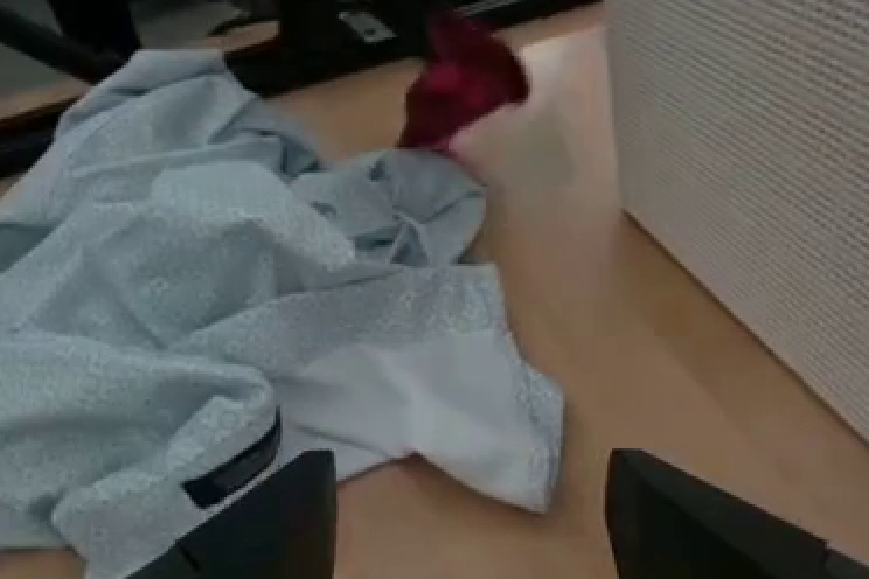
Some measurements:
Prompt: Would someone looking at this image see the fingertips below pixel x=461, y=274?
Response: yes

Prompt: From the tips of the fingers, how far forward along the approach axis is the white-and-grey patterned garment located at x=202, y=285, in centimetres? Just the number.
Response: 22.5

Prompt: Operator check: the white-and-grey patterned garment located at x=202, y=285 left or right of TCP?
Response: left

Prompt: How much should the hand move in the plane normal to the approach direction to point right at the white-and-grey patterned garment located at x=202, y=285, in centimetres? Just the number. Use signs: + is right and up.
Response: [-9.8, -3.5]

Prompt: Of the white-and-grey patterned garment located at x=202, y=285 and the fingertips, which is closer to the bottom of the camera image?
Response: the fingertips

